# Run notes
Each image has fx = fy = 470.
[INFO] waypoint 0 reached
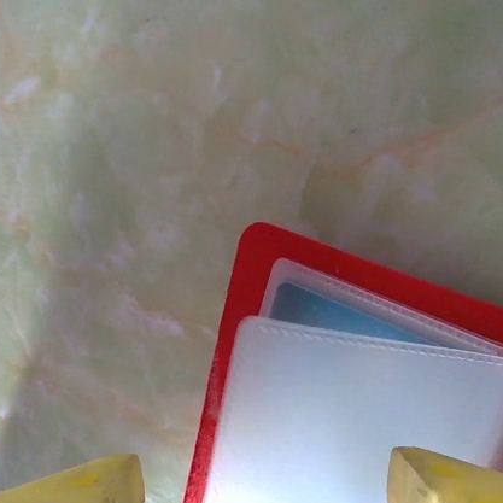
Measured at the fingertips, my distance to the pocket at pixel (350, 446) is 3.5 cm.
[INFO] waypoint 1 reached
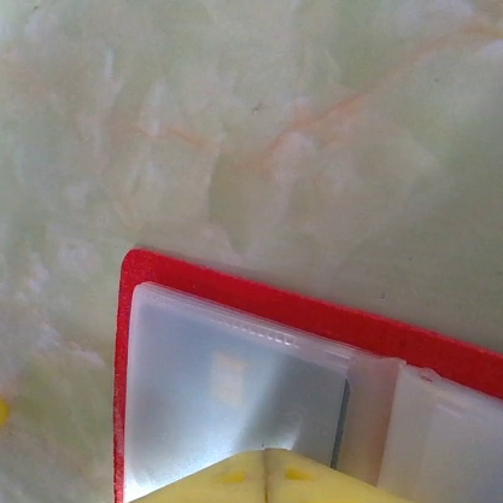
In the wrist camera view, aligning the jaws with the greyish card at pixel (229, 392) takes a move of 0.7 cm left and 1.0 cm up.
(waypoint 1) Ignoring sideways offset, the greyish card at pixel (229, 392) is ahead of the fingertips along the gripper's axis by 1.3 cm.
